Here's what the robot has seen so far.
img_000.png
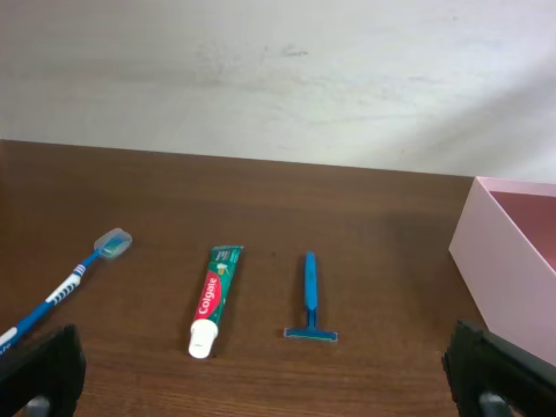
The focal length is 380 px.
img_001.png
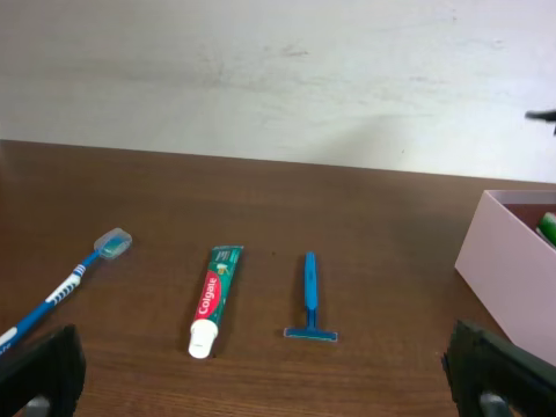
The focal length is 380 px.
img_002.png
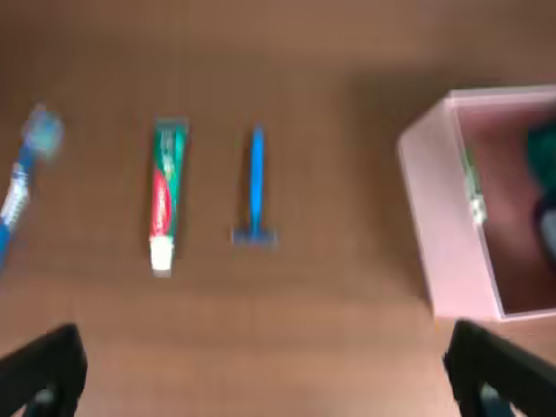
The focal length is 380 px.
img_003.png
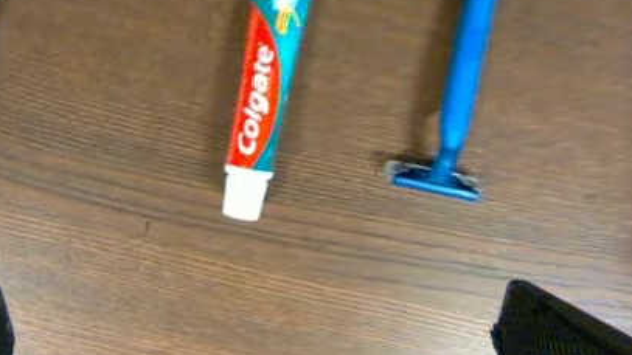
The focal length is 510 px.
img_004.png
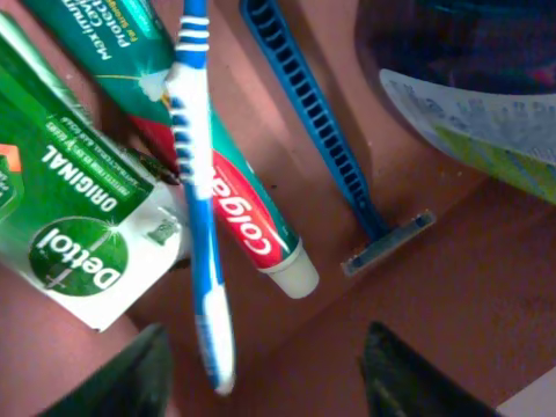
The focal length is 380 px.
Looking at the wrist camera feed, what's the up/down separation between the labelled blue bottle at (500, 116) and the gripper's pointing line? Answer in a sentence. Shift 2.1 inches up to line up.
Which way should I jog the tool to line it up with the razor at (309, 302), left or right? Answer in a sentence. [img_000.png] I'd say right.
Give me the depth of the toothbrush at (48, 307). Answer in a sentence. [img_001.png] The camera is 12.4 inches from the toothbrush at (48, 307).
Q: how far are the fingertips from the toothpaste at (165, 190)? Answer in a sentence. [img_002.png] That's about 11.0 inches.
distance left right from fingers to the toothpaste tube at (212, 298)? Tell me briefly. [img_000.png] Roughly 1.8 inches to the left.
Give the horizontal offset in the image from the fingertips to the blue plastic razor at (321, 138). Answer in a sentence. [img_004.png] That's 0.8 inches to the right.
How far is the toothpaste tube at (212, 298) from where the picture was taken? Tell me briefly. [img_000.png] Somewhere near 12.4 inches.
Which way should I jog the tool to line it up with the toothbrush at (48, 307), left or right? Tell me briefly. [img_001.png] Should be left.
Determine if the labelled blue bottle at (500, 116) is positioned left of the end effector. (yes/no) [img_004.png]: no
